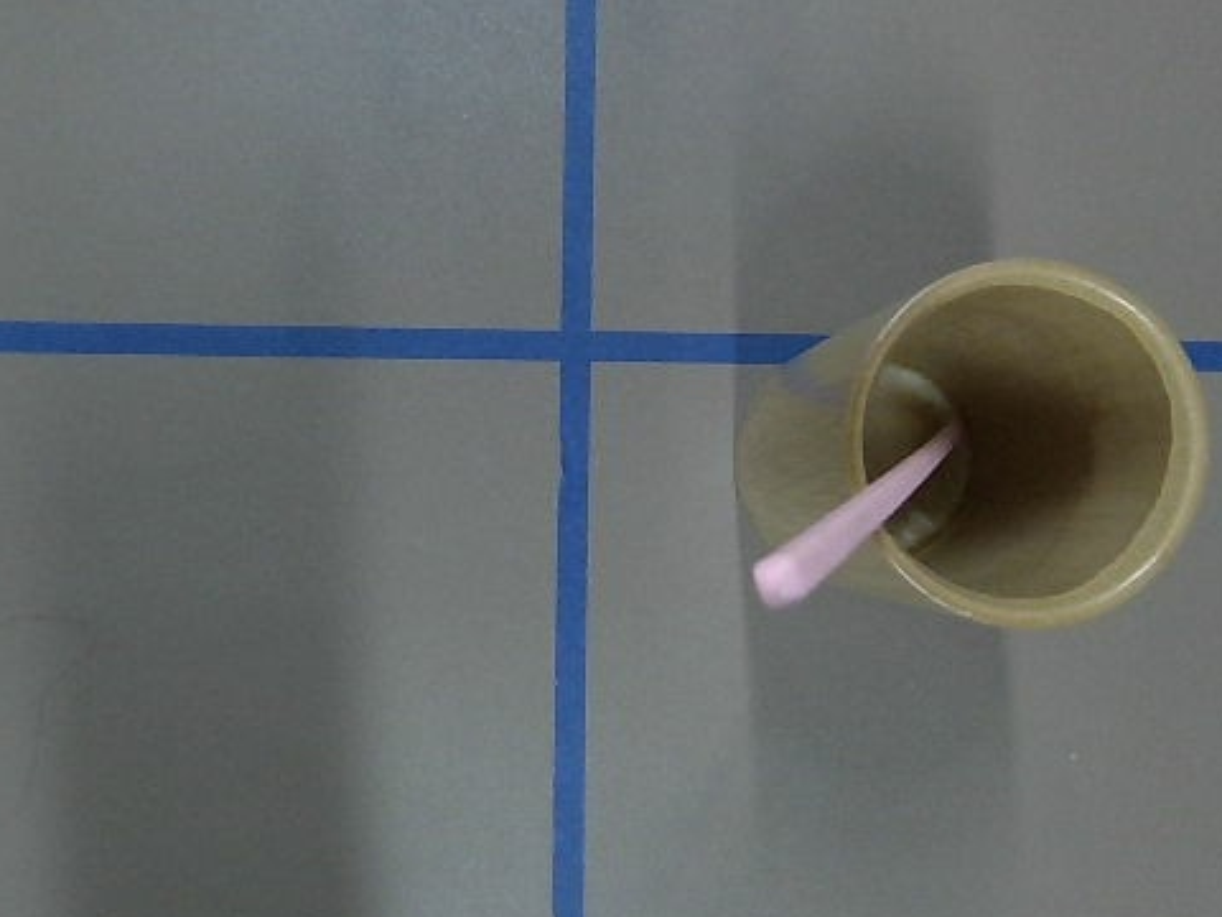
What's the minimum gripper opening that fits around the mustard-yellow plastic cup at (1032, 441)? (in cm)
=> Best guess: 7.9 cm.
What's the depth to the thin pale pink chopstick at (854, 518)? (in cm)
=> Approximately 22.6 cm.
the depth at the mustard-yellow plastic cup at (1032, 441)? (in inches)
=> Its depth is about 13.5 in.
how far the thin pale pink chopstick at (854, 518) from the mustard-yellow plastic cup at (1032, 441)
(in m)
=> 0.142 m or so.
